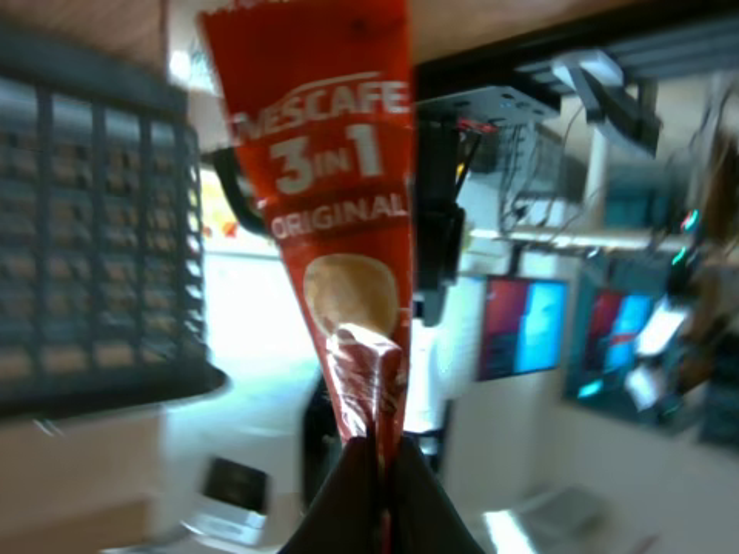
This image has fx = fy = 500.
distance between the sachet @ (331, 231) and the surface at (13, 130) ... 0.364 m
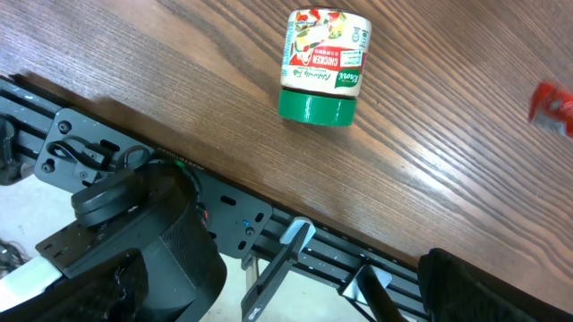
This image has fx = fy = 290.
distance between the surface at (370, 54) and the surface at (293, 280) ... 0.265 m
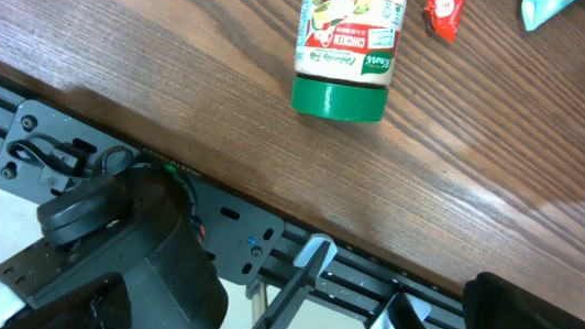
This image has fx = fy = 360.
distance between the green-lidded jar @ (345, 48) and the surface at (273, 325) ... 0.220 m
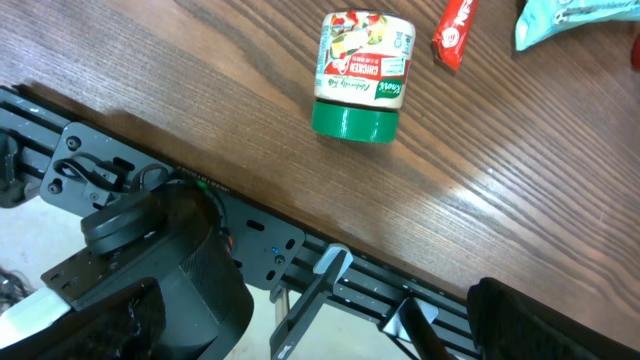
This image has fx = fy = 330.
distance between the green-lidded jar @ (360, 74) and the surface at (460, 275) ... 0.264 m
